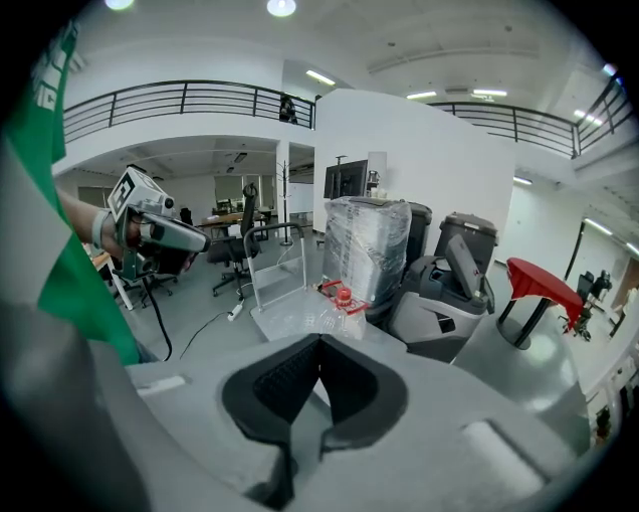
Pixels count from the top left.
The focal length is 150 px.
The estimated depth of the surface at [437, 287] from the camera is 69 cm.
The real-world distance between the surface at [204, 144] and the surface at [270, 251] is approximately 321 cm.
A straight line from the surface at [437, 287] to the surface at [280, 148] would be 386 cm long.
